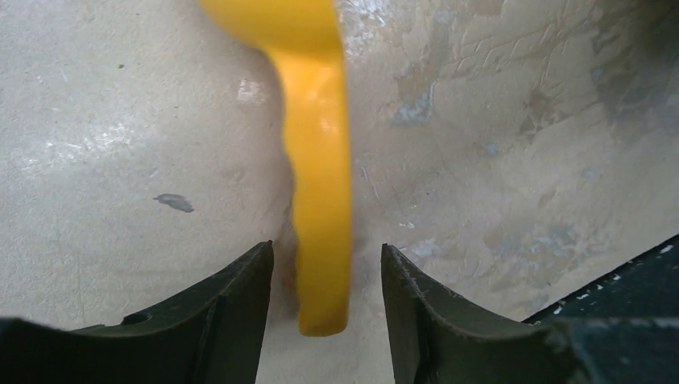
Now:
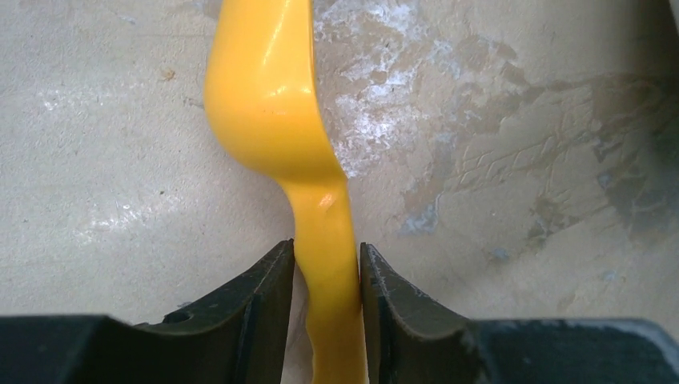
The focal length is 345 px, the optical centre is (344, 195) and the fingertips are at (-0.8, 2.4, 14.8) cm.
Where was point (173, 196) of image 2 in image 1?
[135, 71]
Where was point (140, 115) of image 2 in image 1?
out of view
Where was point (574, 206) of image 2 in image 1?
[566, 101]
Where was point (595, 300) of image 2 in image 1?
[573, 196]
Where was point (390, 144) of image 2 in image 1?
[385, 21]
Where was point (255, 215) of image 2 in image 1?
[235, 98]
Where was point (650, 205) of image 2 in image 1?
[635, 102]
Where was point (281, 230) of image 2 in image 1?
[265, 115]
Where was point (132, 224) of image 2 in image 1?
[88, 104]
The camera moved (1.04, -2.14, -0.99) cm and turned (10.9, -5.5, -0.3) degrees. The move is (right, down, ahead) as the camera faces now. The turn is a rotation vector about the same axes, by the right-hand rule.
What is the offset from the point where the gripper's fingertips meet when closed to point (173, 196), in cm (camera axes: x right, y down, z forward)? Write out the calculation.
Match in image 1: (135, 71)
Lens distortion: small
Without the rotation = (135, 71) rotated by (-10.9, 5.5, 0.3) degrees = (187, 144)
Shift in y = 144 − 196 = -52 px
Pixels from centre = 144 − 195 = -51 px
Depth = (focal length × move down − pixels from centre × move ahead) ÷ shift = (345 × (-2.14) − (-51) × (-0.99)) ÷ (-52) = (-738.3 − 50.49) ÷ (-52) = -788.79 ÷ (-52) = 15.2 cm
Right of the camera = (x − centre x) × depth ÷ focal length = (173 − 344) × 15.2 ÷ 345 = -7.5 cm
Down from the camera = (y − centre y) × depth ÷ focal length = (196 − 195) × 15.2 ÷ 345 = 0.0 cm
Offset = (right, down, depth) − fingertips = (-7.5, 0.0, 15.2) − (-0.8, 2.4, 14.8) = (-6.7, -2.4, 0.4) cm
Between the fingers? no
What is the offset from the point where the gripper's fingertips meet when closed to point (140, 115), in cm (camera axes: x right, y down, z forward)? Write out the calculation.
Match in image 1: out of view, so can't triangulate
Depth by eye ≈ 14.7 cm
Right of the camera = (x − centre x) × depth ÷ focal length = (140 − 344) × 14.7 ÷ 345 = -8.7 cm
Down from the camera = (y − centre y) × depth ÷ focal length = (115 − 195) × 14.7 ÷ 345 = -3.4 cm
Offset = (right, down, depth) − fingertips = (-8.7, -3.4, 14.7) − (-0.8, 2.4, 14.8) = (-7.9, -5.8, -0.1) cm
Between the fingers? no
